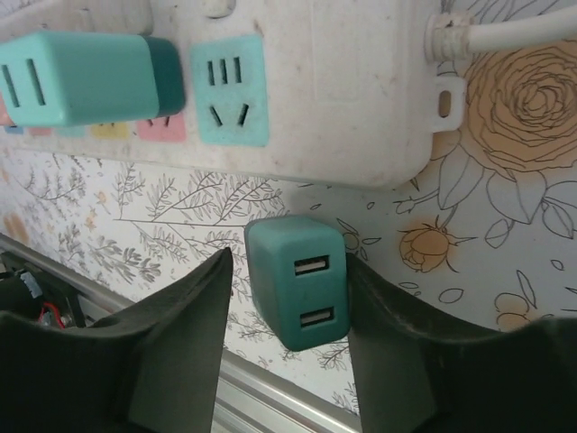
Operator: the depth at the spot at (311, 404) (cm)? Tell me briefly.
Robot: In this image, the depth of the spot at (311, 404) is roughly 19.6 centimetres.
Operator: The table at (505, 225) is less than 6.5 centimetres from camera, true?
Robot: No.
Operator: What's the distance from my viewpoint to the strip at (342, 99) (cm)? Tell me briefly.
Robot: From the lens, the strip at (342, 99) is about 9.6 centimetres away.
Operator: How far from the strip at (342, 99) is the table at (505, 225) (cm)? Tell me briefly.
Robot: Measured in 3D, the distance from the table at (505, 225) to the strip at (342, 99) is 6.5 centimetres.
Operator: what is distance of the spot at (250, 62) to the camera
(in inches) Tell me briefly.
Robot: From the lens, the spot at (250, 62) is about 4.3 inches away.
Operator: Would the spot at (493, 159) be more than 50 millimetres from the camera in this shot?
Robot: Yes.
